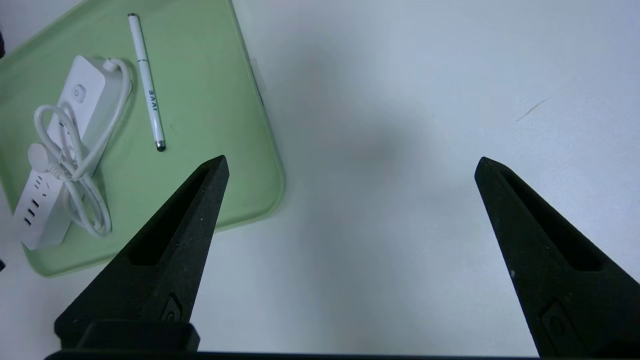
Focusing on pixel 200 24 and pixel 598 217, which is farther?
pixel 200 24

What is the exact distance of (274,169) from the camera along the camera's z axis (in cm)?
29.8

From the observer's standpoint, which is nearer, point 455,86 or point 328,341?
point 455,86

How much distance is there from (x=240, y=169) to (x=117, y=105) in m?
0.14

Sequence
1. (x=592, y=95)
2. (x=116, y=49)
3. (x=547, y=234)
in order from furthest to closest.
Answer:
(x=116, y=49), (x=592, y=95), (x=547, y=234)

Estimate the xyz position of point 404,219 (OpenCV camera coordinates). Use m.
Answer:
(0.068, 0.031, 0.268)

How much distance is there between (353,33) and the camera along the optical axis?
0.26 metres

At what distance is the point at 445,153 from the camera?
0.25m

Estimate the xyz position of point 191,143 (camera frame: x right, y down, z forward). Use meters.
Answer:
(-0.131, -0.038, 0.323)

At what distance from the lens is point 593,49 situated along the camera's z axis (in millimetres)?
216

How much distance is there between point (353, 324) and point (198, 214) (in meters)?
0.24

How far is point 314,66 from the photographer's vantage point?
277 mm

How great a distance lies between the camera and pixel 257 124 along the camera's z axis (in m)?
0.30

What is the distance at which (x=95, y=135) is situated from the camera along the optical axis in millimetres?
339

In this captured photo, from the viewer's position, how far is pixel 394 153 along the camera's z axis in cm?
26.5

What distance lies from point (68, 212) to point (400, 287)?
0.37 m

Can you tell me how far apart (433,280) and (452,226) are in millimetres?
47

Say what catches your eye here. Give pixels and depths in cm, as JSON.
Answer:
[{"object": "pen", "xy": [150, 90], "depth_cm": 32.6}]
